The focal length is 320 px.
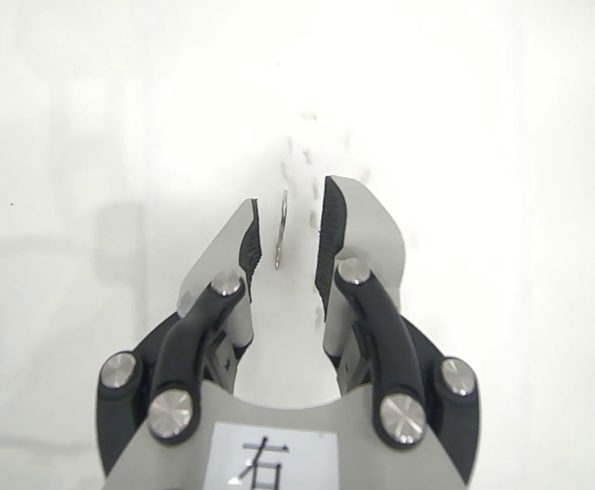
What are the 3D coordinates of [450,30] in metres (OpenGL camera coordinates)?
(0.078, 0.107, -0.146)

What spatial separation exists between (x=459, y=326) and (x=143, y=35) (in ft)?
0.668

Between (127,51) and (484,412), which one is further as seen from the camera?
(484,412)

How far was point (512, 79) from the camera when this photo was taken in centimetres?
15.5

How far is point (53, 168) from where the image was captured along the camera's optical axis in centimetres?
12.4

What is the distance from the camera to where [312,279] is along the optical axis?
0.148 meters

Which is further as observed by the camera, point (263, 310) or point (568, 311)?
point (568, 311)

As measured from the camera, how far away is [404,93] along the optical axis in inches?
5.73

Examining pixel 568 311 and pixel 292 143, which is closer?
pixel 292 143

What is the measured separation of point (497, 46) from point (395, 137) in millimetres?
76

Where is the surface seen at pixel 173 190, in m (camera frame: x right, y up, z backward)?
(-0.053, 0.024, -0.133)

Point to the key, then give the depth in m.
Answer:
(282, 227), 0.142 m

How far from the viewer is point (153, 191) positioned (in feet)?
0.432

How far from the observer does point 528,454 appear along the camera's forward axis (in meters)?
0.185

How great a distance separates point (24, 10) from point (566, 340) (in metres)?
0.317

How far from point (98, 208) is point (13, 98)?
6.2 centimetres

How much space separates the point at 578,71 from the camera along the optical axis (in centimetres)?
16.3

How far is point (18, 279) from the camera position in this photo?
0.127m
